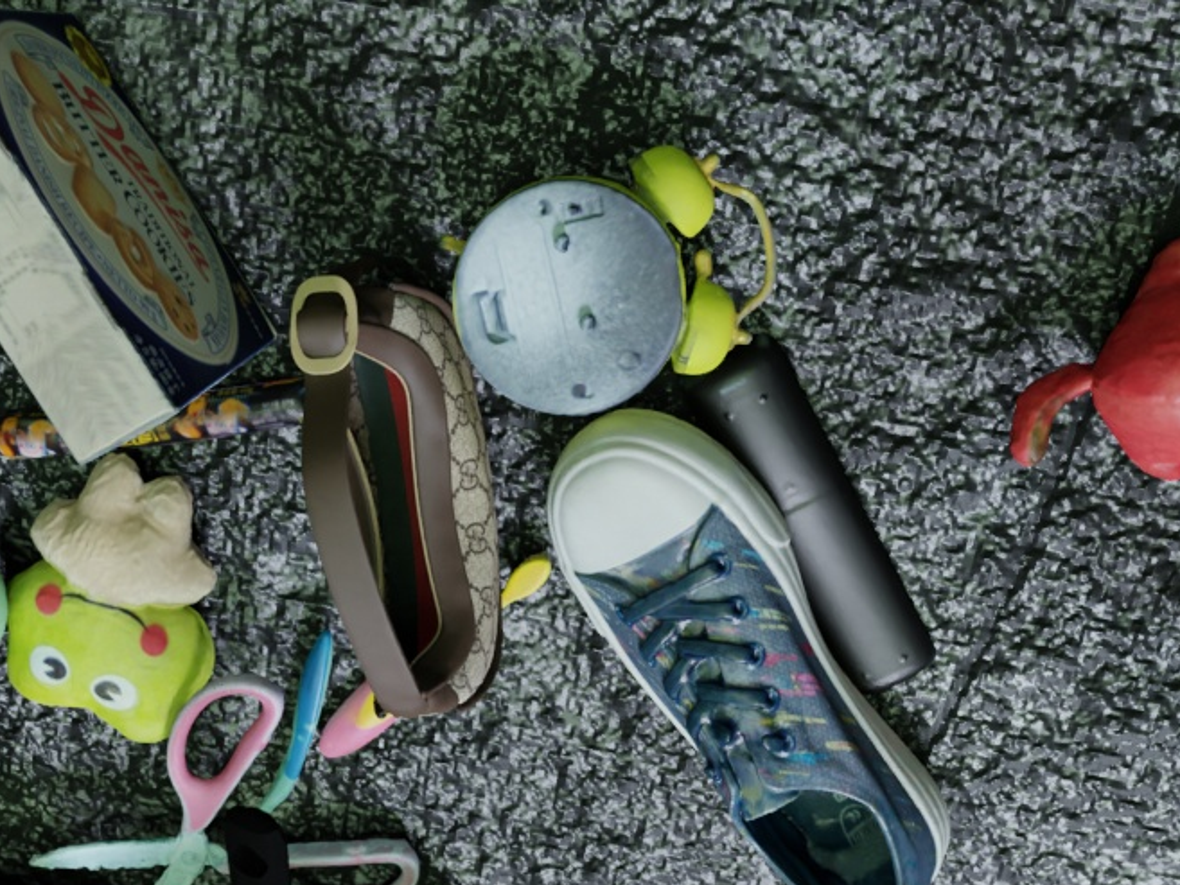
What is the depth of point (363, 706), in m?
0.679
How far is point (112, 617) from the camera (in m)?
0.662
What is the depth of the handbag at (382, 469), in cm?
59.4
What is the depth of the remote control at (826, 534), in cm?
63.6
